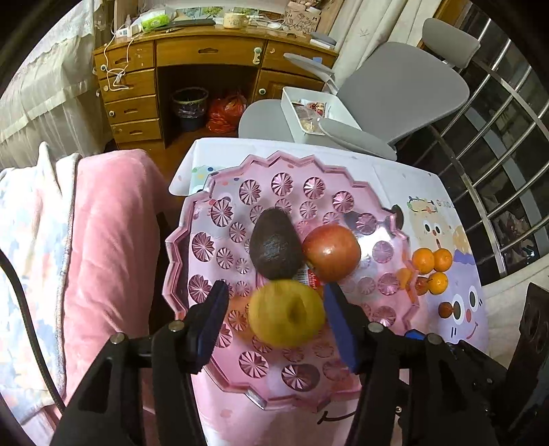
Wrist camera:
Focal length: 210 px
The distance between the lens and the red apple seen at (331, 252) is 21.1 cm.
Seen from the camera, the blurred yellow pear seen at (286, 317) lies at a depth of 16.9 cm.
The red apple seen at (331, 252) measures 5.8 cm across.
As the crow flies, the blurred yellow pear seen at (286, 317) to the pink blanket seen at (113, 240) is 39.0 cm.
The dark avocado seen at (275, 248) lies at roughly 21.0 cm from the camera.
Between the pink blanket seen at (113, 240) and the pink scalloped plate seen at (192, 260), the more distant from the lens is the pink blanket.
